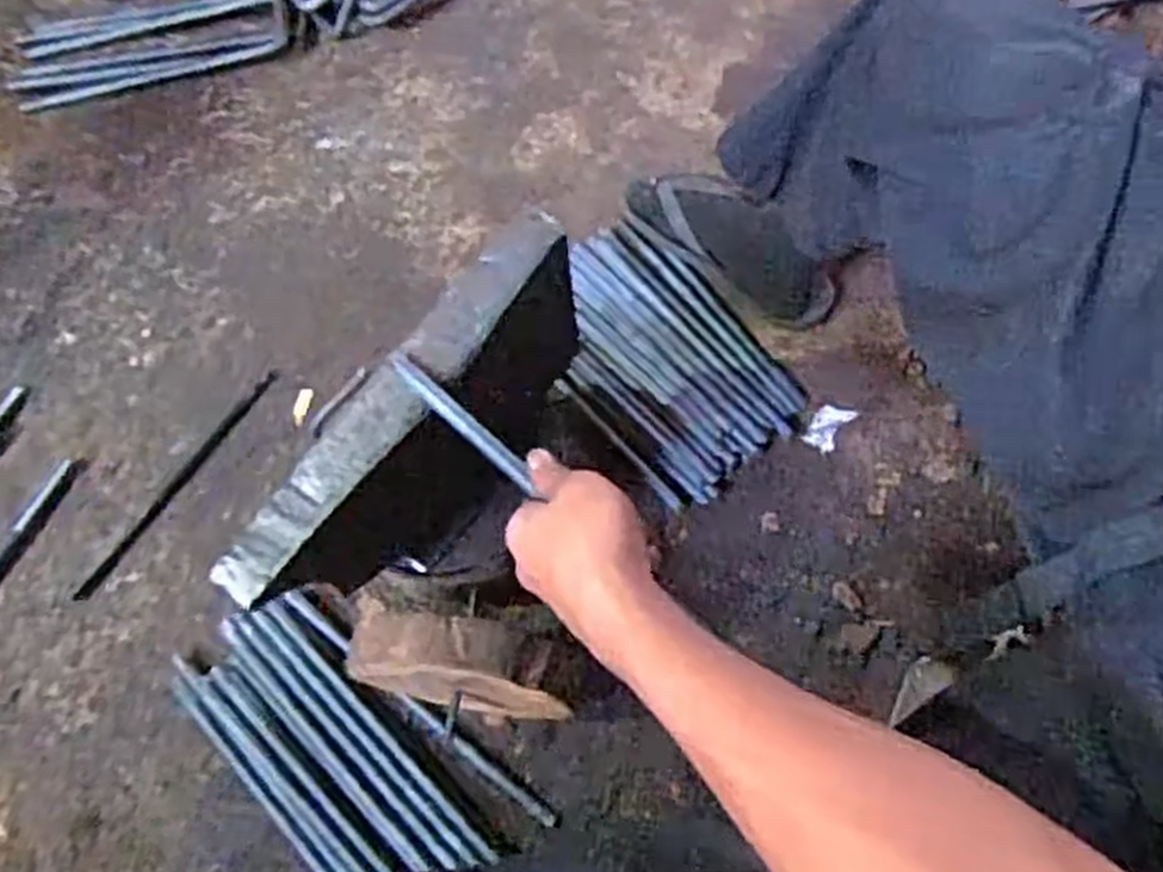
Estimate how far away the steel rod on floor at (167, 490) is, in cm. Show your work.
Edges: (273, 371), (77, 601)
Real span ≈ 30.5 cm
Span in pixels = √((273 - 77)² + (601 - 371)²) = 302 px
Focal length ≈ 950 px
Depth = focal length × real span / span in pixels = 950 × 30.5 / 302 = 95.9 cm
